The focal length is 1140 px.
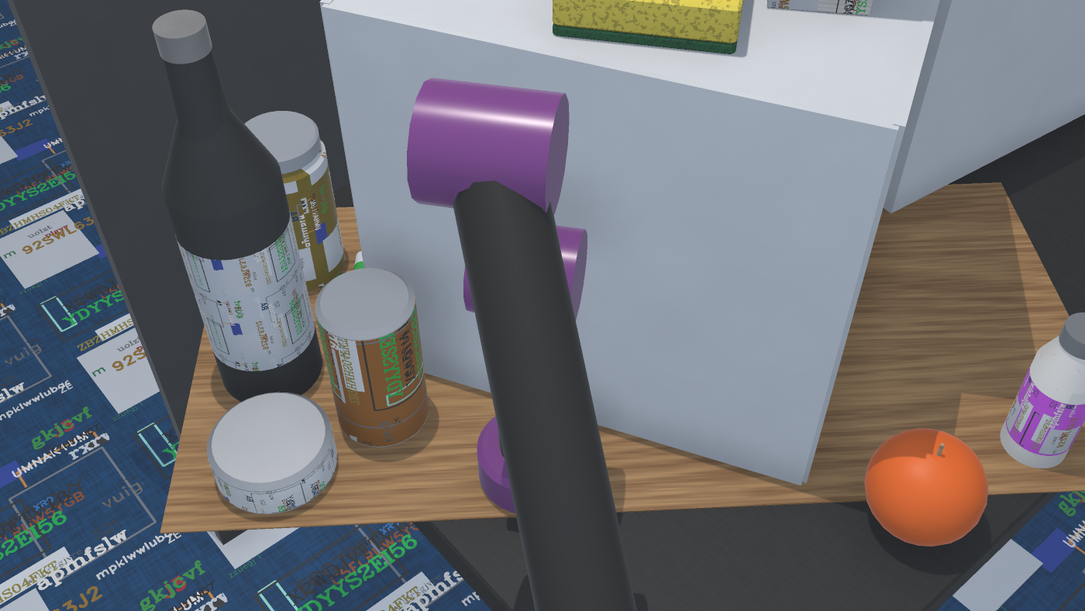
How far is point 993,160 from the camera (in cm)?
102.8

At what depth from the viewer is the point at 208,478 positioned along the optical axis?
797 millimetres

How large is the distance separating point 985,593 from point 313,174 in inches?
43.74

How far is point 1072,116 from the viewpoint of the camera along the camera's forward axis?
3.497ft

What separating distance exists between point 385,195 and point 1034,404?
0.456 m

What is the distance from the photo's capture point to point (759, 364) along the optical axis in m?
0.721

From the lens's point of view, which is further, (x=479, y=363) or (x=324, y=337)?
(x=479, y=363)

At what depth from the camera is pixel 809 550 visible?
0.755 metres

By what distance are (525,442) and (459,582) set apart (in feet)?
3.590

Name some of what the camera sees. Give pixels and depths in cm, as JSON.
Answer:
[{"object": "can", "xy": [373, 356], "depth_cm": 74.0}]

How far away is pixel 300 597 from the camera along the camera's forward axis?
4.942 ft

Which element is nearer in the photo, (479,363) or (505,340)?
(505,340)

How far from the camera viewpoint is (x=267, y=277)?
756mm

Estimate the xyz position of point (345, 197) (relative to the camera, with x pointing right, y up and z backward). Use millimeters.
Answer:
(-175, 96, -1007)

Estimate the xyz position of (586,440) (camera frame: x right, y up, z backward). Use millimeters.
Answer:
(18, -57, -480)

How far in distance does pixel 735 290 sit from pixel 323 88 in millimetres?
686

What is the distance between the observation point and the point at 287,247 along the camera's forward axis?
0.761 metres

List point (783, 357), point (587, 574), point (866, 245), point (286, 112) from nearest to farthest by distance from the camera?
point (587, 574) < point (866, 245) < point (783, 357) < point (286, 112)
